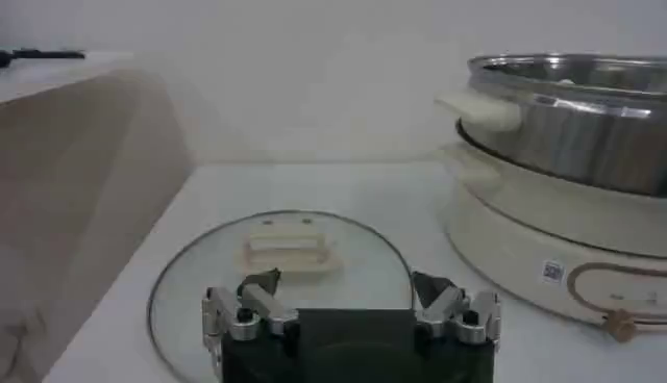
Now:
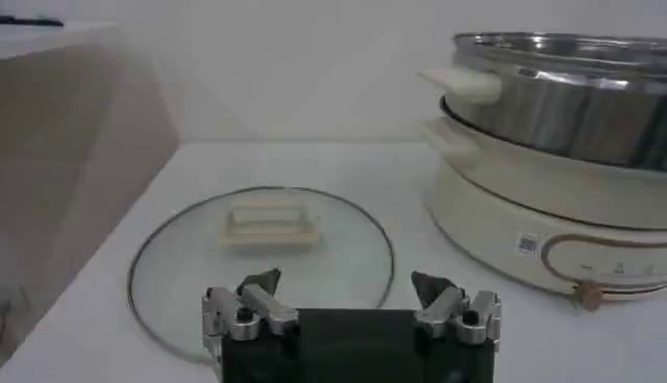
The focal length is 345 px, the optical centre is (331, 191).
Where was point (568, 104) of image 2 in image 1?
[589, 133]
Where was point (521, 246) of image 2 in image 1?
[546, 274]
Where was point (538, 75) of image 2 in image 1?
[556, 103]
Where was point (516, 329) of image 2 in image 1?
[544, 362]
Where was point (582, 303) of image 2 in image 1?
[612, 334]
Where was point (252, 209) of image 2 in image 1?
[270, 238]
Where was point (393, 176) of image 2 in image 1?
[408, 198]
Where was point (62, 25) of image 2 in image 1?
[83, 57]
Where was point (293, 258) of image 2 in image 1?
[312, 286]
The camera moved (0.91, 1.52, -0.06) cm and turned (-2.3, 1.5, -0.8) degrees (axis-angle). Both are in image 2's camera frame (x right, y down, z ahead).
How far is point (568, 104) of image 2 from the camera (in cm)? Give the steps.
Match in image 1: (589, 133)
Lens distortion: small
With the camera's turn undone = (589, 133) rotated by (2.3, -1.5, 0.8) degrees = (578, 123)
Disparity in y = 123 − 104 = 19 px
Pixels from centre = 123 − 191 = -68 px
Depth = (focal length × move down − pixels from centre × move ahead) ÷ disparity = (345 × 1.52 − (-68) × (-0.06)) ÷ 19 = (524.4 − 4.08) ÷ 19 = 520.32 ÷ 19 = 27.4 cm
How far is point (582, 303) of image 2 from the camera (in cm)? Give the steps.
Match in image 1: (612, 334)
Lens distortion: small
With the camera's turn undone = (612, 334) rotated by (2.3, -1.5, 0.8) degrees = (591, 319)
Disparity in y = 319 − 303 = 16 px
Pixels from centre = 319 − 191 = 128 px
Depth = (focal length × move down − pixels from centre × move ahead) ÷ disparity = (345 × 1.52 − 128 × (-0.06)) ÷ 16 = (524.4 − (-7.68)) ÷ 16 = 532.08 ÷ 16 = 33.3 cm
